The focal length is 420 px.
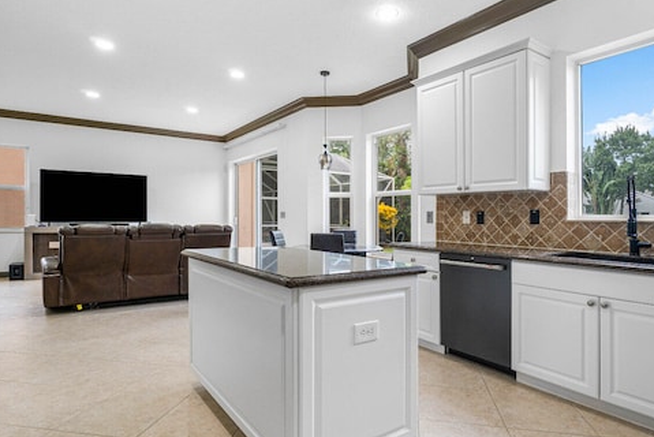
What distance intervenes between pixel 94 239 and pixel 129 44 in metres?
2.09

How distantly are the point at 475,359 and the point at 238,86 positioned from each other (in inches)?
174

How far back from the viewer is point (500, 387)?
2.70 m

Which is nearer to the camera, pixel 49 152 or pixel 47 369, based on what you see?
pixel 47 369

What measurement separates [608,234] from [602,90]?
1015 millimetres

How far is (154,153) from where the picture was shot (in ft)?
27.4

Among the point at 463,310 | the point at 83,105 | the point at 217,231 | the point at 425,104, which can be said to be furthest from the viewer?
the point at 83,105

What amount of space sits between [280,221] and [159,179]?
319cm

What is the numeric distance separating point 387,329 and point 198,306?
1.36 m

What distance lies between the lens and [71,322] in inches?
171

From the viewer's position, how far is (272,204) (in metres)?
8.23

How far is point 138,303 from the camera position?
5.23 meters

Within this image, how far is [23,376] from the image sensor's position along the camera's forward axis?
2961mm

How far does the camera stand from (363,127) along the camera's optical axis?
228 inches

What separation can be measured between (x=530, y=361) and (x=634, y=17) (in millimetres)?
2269

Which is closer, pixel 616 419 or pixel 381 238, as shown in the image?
pixel 616 419

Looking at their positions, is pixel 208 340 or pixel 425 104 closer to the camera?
pixel 208 340

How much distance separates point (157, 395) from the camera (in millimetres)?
2657

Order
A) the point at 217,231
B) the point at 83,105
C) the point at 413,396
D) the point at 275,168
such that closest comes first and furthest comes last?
the point at 413,396, the point at 217,231, the point at 83,105, the point at 275,168

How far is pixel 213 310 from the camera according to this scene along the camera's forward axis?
2.42 m

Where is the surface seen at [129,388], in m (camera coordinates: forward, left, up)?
(2.76, 1.24, -1.06)

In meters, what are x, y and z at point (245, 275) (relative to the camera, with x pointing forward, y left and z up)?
(2.00, 0.38, -0.26)

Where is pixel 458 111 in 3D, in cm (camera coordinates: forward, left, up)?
(330, -107, 87)
